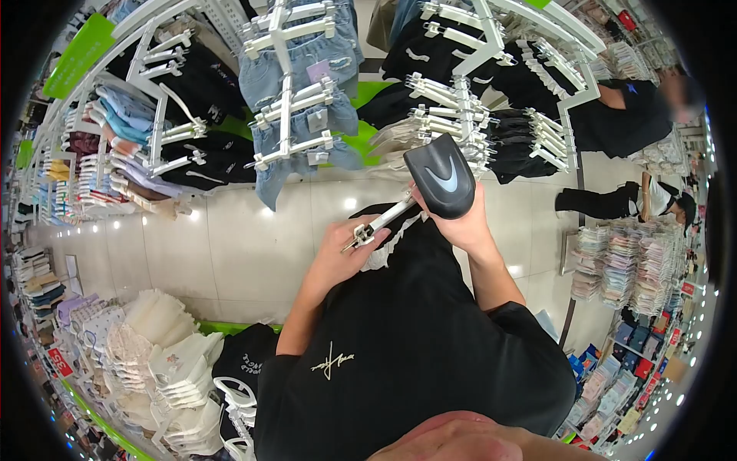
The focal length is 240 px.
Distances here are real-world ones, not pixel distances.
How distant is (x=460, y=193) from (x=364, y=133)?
113.2cm

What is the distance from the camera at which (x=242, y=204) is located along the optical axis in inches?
57.85

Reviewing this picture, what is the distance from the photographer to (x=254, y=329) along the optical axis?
1097 millimetres

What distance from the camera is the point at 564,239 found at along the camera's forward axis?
1699 mm

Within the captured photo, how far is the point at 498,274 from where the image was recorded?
33.5 centimetres

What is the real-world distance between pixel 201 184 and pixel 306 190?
80.3 centimetres

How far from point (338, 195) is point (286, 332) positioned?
1.287 meters

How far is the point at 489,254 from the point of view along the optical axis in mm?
316

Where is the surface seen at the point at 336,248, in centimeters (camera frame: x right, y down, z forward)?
(-4.1, 2.6, 34.5)

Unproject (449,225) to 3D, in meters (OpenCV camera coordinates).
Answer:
(0.112, -0.006, 0.297)

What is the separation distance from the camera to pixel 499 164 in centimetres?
81.9

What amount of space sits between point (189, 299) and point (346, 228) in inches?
74.13

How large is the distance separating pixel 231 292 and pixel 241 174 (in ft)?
3.235

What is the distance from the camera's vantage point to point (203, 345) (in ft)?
2.941

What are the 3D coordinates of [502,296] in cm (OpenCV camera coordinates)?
(24.6, 11.8, 35.6)

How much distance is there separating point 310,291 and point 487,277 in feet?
0.961

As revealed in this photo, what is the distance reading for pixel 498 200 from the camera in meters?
1.492

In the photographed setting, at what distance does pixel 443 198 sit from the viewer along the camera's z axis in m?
0.262

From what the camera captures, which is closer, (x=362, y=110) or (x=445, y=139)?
(x=445, y=139)
